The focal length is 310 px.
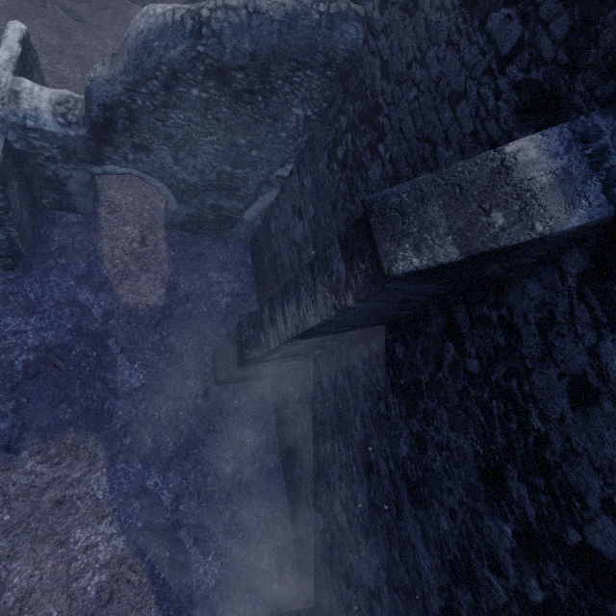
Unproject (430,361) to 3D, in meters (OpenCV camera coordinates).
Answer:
(1.20, 0.52, 3.01)

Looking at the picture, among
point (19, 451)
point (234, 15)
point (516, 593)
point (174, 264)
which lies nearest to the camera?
point (516, 593)

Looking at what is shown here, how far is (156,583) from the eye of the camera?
4.49m

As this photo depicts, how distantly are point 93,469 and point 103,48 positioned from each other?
30.9 ft

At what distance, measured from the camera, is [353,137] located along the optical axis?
157 inches

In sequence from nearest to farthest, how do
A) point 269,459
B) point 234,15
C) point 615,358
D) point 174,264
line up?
point 615,358
point 234,15
point 269,459
point 174,264

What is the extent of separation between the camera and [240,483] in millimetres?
5477

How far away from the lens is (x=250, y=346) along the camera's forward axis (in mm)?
4023

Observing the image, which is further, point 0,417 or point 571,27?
point 0,417

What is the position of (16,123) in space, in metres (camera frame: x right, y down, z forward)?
(-3.90, -2.47, 4.12)

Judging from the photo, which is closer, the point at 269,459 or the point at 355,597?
the point at 355,597

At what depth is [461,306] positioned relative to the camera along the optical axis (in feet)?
8.95

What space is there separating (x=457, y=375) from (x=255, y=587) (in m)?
5.06

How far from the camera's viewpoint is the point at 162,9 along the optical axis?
3.70m

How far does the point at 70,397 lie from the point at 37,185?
351 centimetres

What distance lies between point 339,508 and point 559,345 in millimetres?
3623

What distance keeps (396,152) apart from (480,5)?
4.08 feet

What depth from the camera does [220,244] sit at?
7.08 meters

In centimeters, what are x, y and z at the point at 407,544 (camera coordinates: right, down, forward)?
(106, 251, 327)

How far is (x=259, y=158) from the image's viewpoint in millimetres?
5211

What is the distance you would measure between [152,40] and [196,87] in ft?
2.00

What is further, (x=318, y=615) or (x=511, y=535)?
(x=318, y=615)

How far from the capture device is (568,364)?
2068 mm
